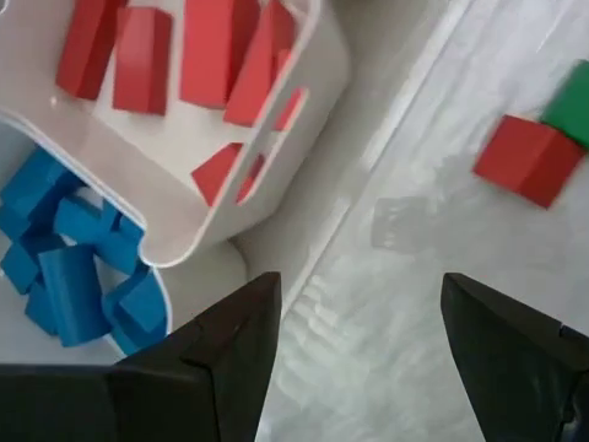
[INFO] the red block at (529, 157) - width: 1.5 inches
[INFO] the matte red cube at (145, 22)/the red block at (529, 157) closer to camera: The red block
